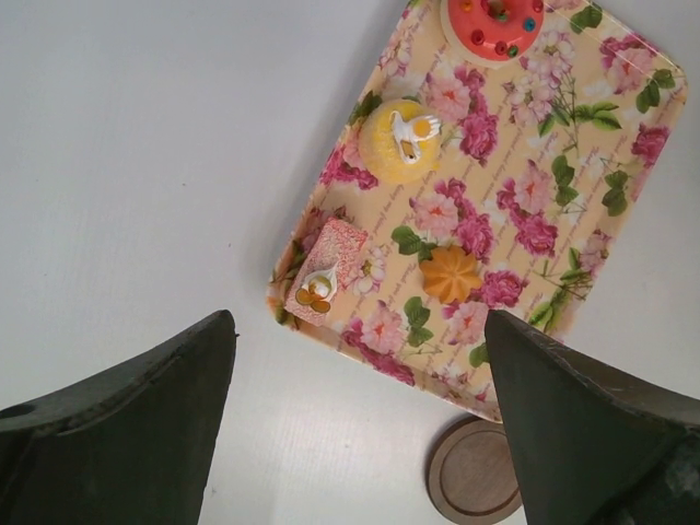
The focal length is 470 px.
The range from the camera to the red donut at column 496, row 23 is 29 centimeters.
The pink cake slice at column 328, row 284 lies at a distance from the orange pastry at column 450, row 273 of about 10 centimeters.
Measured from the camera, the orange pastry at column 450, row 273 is 33 centimeters away.
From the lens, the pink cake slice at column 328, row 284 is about 28 centimeters away.
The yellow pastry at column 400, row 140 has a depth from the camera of 29 centimeters.
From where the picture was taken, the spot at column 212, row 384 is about 13 centimeters away.
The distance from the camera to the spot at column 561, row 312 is 35 centimeters.
